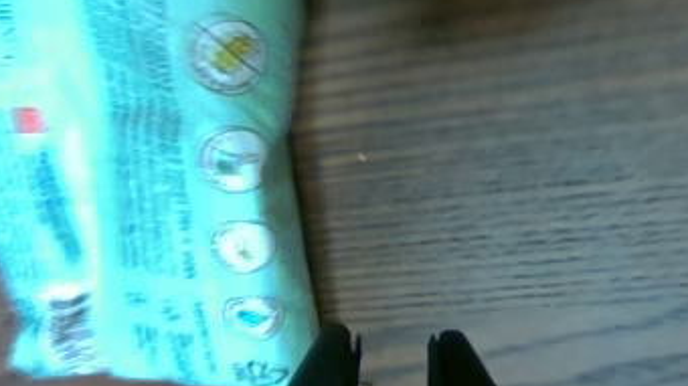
From where this photo was taken, how far away is the spot at pixel (658, 316) (cm)?
Answer:
14.4 cm.
From where this photo was taken, how far away is the spot at pixel (205, 15) (cm)?
Answer:
10.9 cm.
From where this photo was taken, how far away is the spot at pixel (628, 104) (cm)?
Answer:
12.1 cm.
From where this photo was taken, how far away is the spot at pixel (284, 239) (cm)?
Answer:
14.4 cm.
From where this photo was taken, how far away is the spot at pixel (470, 53) (cm)?
Answer:
12.5 cm.
From where this photo was taken, how far away is the spot at pixel (385, 245) (cm)?
Answer:
15.4 cm.
What's the straight distance from the spot at pixel (284, 239) over to the spot at pixel (253, 199) (cm)?
Answer:
1.5 cm.
How far into the scene is the spot at pixel (253, 199), counting from the camera (cm)?
Answer:
13.3 cm.
